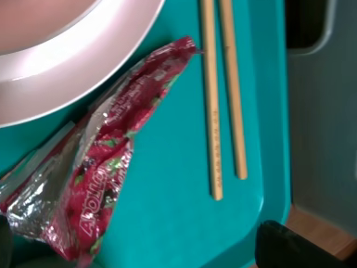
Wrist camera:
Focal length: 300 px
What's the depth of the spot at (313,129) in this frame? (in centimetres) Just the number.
24.6

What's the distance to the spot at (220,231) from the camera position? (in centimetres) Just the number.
25.6

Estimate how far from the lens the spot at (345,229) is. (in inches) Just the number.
10.7

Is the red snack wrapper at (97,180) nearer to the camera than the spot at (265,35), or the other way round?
red snack wrapper at (97,180)

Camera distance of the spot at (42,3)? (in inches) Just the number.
4.7

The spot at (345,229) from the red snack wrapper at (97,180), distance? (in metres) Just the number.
0.220

